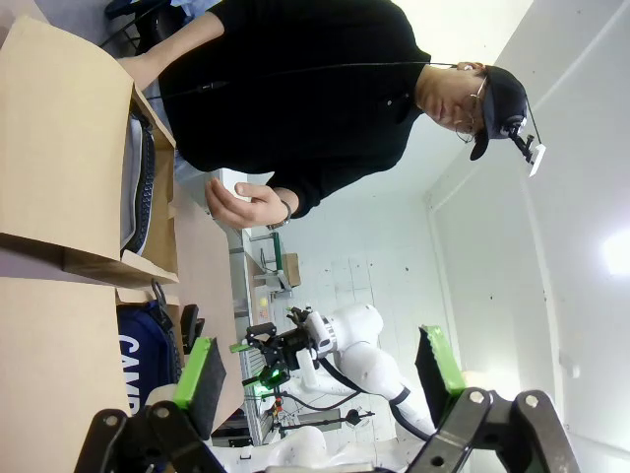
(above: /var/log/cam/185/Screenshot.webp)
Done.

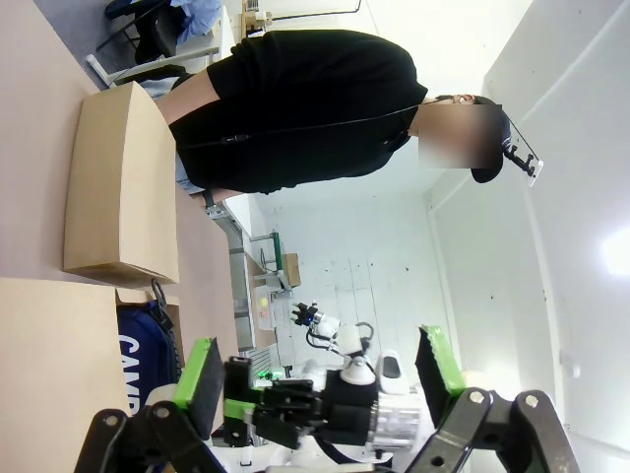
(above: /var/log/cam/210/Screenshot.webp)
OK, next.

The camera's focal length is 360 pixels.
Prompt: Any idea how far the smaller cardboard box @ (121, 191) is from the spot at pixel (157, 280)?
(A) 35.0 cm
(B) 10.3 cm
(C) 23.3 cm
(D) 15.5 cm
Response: D

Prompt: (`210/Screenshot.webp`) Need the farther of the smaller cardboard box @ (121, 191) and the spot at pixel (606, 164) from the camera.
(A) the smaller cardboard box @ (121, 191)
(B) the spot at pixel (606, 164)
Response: B

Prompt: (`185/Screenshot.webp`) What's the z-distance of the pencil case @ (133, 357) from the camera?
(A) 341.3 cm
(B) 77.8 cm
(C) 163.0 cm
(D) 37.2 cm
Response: D

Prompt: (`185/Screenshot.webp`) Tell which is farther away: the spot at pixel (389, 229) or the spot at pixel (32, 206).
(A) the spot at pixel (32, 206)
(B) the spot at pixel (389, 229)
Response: B

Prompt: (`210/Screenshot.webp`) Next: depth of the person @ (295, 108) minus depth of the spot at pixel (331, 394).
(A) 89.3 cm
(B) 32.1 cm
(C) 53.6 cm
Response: B

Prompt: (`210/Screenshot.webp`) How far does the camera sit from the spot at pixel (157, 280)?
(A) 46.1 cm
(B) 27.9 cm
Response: A

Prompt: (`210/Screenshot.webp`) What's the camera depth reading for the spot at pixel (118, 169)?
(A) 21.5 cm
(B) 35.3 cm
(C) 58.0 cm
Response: B

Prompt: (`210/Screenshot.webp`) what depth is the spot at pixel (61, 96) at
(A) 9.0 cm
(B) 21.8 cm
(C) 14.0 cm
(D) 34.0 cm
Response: D

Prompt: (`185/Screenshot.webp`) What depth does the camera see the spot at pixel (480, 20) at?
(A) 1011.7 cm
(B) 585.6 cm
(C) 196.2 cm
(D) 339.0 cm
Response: C

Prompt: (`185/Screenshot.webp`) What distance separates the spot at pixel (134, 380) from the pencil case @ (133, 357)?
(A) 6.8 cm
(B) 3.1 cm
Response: B

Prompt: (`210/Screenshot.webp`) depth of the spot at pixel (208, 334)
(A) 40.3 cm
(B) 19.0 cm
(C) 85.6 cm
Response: C

